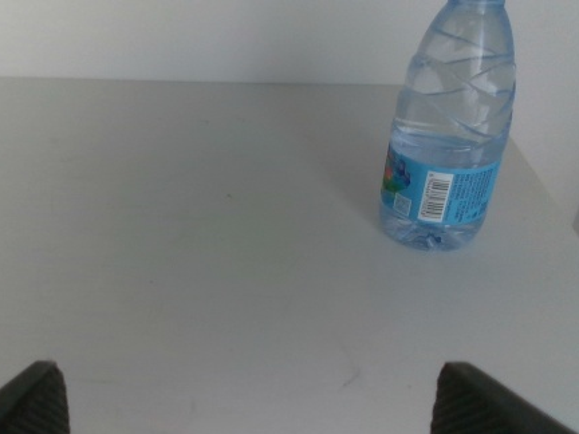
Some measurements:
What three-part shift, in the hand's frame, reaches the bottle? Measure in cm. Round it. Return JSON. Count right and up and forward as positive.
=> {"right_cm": 12, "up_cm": 3, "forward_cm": 23}
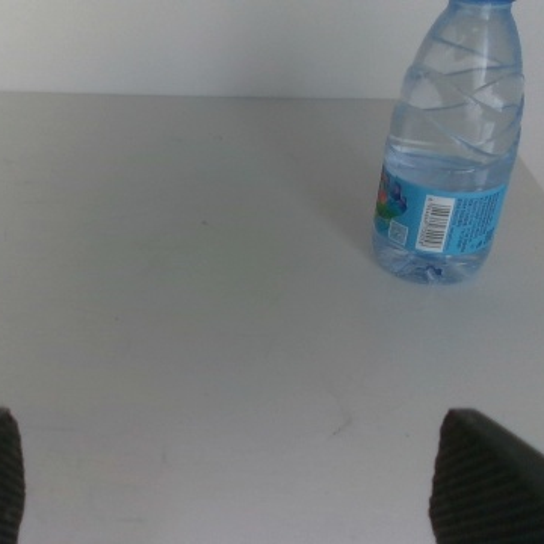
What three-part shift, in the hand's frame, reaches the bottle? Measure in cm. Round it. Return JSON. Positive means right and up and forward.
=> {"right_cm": 12, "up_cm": 3, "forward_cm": 23}
